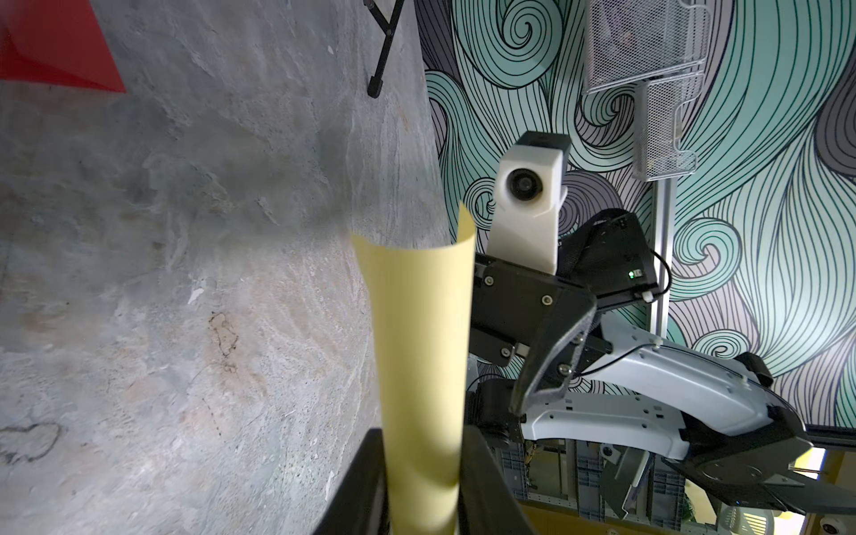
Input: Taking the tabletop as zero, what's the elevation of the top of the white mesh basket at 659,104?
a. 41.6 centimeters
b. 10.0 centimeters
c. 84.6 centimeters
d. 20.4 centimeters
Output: a
